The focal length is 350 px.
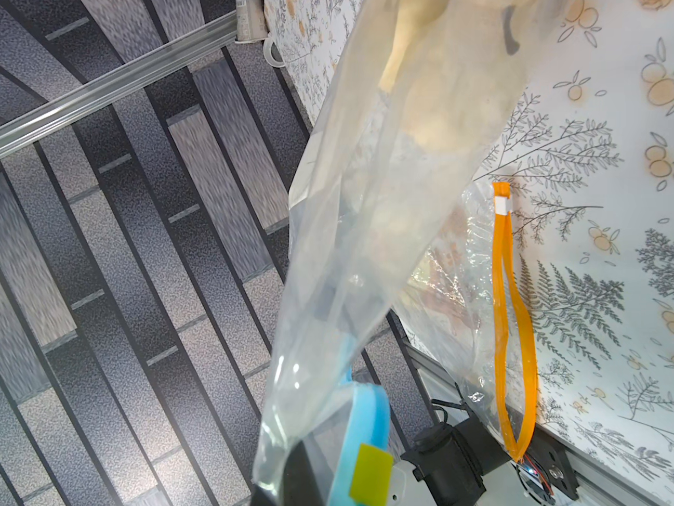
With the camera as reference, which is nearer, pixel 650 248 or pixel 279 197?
pixel 650 248

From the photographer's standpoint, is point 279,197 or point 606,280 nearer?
point 606,280

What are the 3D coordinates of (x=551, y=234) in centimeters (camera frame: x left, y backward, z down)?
(-16.0, -30.0, -1.3)

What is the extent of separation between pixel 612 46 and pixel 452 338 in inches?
16.30

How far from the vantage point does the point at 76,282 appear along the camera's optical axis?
2.164ft

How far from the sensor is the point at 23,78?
1.763 feet

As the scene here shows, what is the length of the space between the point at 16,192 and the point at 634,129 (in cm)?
92.8

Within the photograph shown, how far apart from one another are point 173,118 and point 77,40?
20.3 centimetres

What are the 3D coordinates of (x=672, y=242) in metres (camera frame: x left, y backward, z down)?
(-0.182, -0.227, -0.005)

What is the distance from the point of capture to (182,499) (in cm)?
71.0

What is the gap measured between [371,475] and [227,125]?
0.755 metres

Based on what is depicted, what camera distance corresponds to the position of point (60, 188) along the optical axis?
653 mm

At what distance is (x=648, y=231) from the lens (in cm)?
23.5

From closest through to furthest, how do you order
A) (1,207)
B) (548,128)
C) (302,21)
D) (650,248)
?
(650,248)
(548,128)
(302,21)
(1,207)

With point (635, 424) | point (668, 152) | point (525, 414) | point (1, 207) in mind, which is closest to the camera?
point (668, 152)

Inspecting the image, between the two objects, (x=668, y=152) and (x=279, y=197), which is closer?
(x=668, y=152)

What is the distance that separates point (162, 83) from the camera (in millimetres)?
700

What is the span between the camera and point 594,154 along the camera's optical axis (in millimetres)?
242

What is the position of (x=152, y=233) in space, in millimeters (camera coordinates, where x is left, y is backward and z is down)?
(397, -695, -39)

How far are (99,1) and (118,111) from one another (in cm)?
21.6

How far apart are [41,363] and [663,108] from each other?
3.093 ft

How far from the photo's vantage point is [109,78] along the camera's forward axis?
65.3 cm

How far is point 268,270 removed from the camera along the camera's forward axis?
749 millimetres
